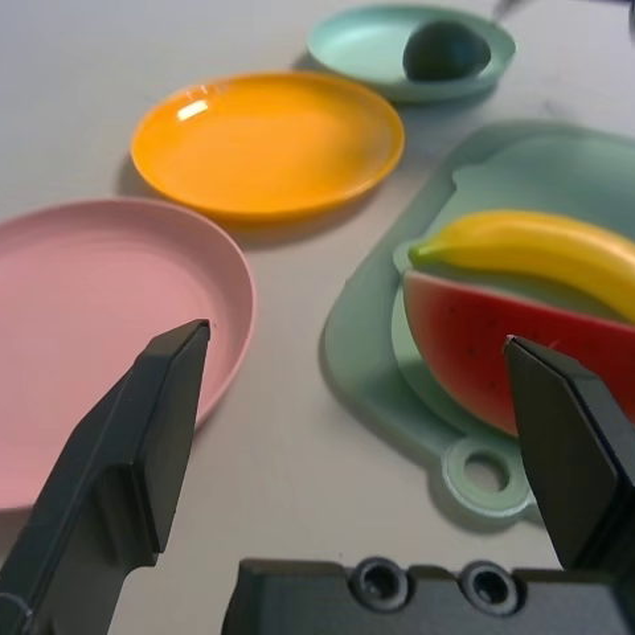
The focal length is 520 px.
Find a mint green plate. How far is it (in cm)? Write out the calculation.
Position in the image: (359, 42)
Edge pixels: (310, 54), (513, 54)
Apparent size = 513 − 310 = 203 px
Physical size ≈ 19.2 cm
Distance = focal length × physical size / apparent size = 520 × 19.2 / 203 = 49.2 cm
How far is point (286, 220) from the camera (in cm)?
35.1
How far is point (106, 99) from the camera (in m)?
0.476
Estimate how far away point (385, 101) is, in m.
0.422
